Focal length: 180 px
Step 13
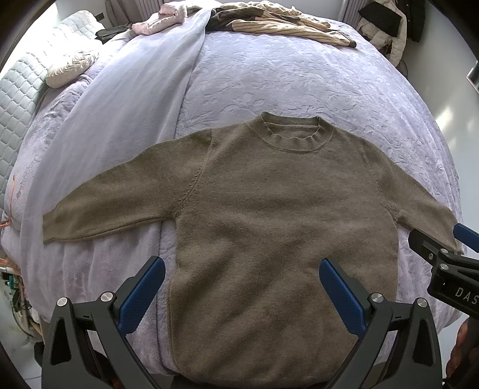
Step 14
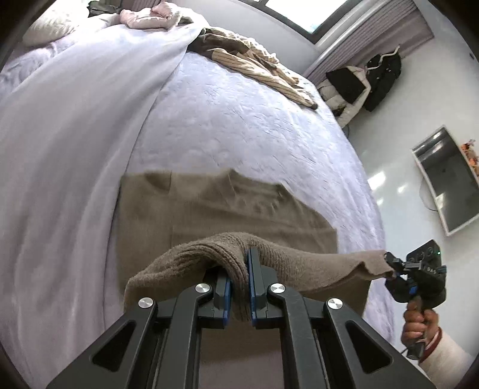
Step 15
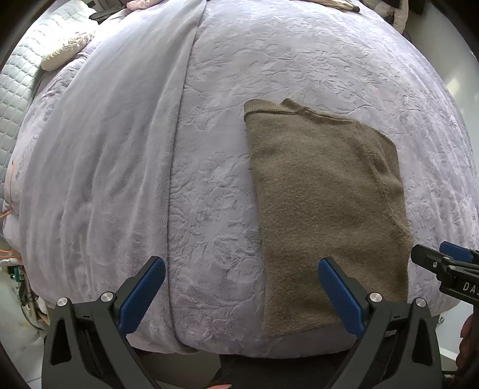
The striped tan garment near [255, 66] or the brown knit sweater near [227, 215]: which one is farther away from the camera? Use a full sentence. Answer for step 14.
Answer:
Depth comparison of the striped tan garment near [255, 66] and the brown knit sweater near [227, 215]: the farther is the striped tan garment.
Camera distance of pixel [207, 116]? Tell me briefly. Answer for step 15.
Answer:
Pixel [207, 116] appears at a camera distance of 0.264 m.
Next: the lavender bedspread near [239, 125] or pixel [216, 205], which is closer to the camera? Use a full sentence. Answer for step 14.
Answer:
In the depth comparison of the lavender bedspread near [239, 125] and pixel [216, 205], the closer one is pixel [216, 205].
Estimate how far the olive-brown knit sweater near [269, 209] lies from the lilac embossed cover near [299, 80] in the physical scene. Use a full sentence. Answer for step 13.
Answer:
Between the lilac embossed cover near [299, 80] and the olive-brown knit sweater near [269, 209], the distance is 0.370 m.
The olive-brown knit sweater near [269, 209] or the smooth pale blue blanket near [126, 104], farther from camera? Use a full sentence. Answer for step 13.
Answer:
Between the smooth pale blue blanket near [126, 104] and the olive-brown knit sweater near [269, 209], the one that lies farther from the camera is the smooth pale blue blanket.
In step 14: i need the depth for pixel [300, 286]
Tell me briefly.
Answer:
The picture puts pixel [300, 286] at a depth of 0.130 m.
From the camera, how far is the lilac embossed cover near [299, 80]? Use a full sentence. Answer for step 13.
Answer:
From the lens, the lilac embossed cover near [299, 80] is about 0.393 m away.
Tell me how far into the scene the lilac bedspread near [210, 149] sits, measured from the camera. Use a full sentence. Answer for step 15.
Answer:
The range from the camera to the lilac bedspread near [210, 149] is 0.253 m.
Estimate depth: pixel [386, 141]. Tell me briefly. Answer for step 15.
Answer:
Looking through the camera, pixel [386, 141] is about 0.227 m away.
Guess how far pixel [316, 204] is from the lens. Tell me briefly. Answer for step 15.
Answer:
Measured from the camera, pixel [316, 204] is 0.192 m away.
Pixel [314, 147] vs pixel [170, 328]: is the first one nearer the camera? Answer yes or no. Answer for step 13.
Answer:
No
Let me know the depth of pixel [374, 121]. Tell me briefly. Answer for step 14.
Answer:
Measured from the camera, pixel [374, 121] is 1.326 m away.
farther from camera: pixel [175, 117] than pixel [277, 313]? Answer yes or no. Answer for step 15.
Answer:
Yes
